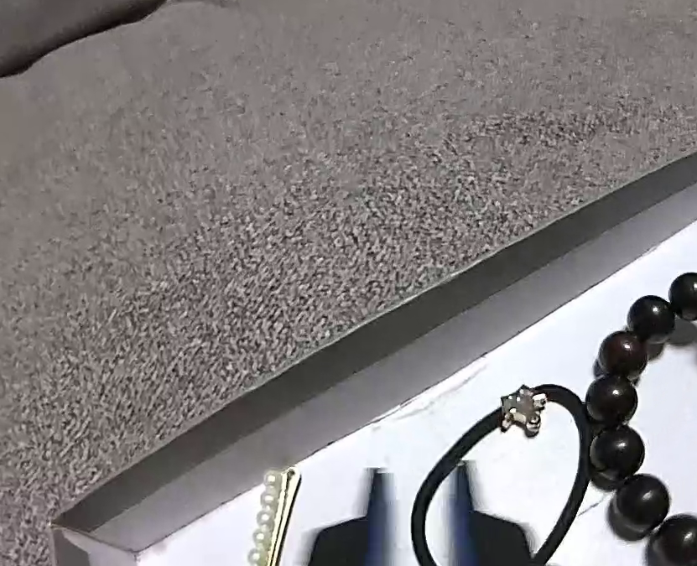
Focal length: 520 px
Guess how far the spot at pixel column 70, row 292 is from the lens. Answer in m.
Roughly 0.203 meters.
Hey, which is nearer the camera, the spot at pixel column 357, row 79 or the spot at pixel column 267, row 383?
The spot at pixel column 267, row 383.
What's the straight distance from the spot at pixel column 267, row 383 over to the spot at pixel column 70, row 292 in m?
Roughly 0.135 meters.
